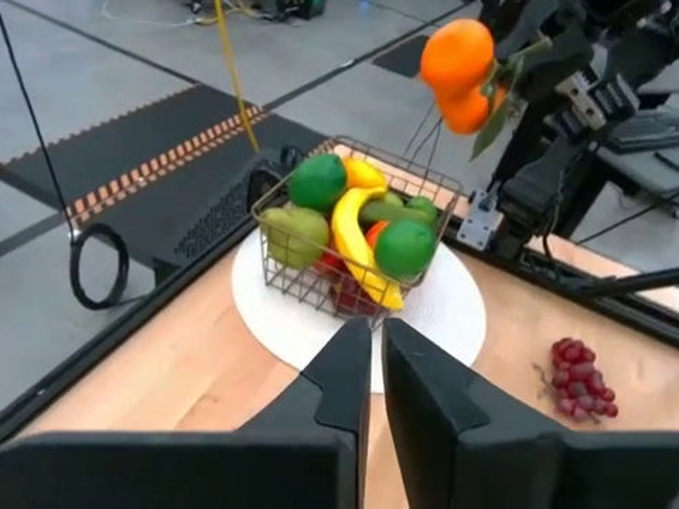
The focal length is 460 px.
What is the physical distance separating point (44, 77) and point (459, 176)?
101.56 inches

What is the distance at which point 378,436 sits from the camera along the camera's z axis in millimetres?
497

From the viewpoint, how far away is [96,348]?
0.489 meters

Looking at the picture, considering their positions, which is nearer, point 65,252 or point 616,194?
point 65,252

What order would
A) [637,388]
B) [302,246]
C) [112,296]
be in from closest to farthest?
[302,246] → [637,388] → [112,296]

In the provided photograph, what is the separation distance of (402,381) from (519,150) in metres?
1.352

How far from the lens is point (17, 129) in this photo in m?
2.266

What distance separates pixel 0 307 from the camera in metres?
1.488

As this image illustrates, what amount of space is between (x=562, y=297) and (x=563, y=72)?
493 millimetres

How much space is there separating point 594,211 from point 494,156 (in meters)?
0.719

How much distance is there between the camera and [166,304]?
0.568 metres

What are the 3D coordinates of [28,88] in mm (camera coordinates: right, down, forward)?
(-1792, -959, 2612)

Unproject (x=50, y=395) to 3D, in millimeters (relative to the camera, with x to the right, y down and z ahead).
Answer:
(-285, 139, 444)

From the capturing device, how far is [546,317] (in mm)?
704

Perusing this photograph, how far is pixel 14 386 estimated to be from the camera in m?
1.298

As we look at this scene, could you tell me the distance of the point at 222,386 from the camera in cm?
50.3

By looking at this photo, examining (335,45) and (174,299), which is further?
(335,45)

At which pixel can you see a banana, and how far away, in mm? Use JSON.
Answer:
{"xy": [355, 253], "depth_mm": 560}
